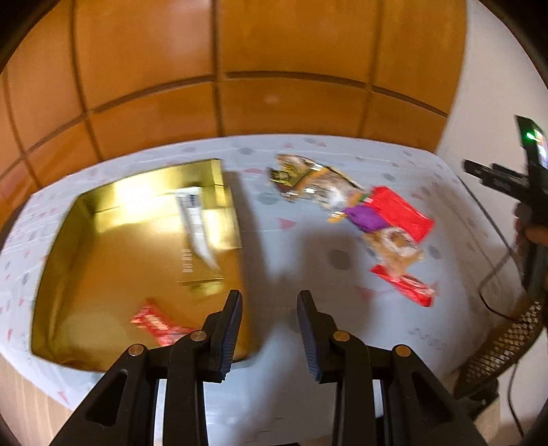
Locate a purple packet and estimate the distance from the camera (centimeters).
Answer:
(366, 218), 27.1 centimeters

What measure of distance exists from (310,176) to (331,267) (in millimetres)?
164

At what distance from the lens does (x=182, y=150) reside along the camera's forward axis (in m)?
0.425

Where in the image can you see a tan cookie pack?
[393,247]

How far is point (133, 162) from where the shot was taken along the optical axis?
40.2 cm

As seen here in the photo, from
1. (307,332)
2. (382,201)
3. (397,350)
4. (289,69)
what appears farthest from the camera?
(289,69)

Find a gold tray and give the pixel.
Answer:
[61, 260]

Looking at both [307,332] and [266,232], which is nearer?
[307,332]

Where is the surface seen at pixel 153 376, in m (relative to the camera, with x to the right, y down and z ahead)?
(-0.045, 0.053, 0.060)

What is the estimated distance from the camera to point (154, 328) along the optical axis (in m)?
0.170

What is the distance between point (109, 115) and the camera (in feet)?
1.178

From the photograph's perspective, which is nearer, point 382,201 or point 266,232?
point 266,232

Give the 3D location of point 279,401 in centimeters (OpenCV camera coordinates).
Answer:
(0.9, 14.8, 15.1)

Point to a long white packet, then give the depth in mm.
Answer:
(193, 219), 260 mm

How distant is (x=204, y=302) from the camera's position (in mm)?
213

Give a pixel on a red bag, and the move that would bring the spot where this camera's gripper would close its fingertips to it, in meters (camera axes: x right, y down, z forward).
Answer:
[397,213], offset (0.205, -0.077, 0.162)

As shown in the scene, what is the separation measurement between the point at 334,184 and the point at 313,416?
29.8cm

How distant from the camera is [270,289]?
229mm

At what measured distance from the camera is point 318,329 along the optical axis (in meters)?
0.082

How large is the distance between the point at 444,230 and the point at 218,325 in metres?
0.427

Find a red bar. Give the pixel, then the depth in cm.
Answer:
(404, 284), 21.3 cm

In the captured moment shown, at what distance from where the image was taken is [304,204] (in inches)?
12.69

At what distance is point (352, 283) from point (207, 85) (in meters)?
0.500
